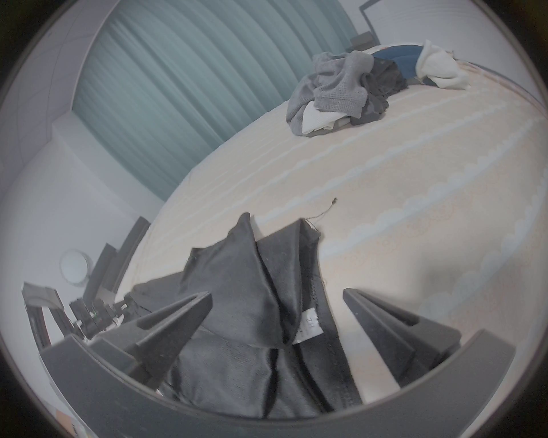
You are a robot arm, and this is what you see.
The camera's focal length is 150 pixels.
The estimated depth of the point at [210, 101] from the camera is 44.6 in.
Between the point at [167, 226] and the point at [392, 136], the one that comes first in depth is the point at [392, 136].
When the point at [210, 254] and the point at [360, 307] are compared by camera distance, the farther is the point at [210, 254].
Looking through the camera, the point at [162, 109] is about 43.9 in away.
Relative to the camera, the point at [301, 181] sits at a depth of 8.1 in.
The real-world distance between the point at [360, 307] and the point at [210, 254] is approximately 8.4 in.
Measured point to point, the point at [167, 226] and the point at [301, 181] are 23.7 in apart.
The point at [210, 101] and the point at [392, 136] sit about 63.8 in from each other.
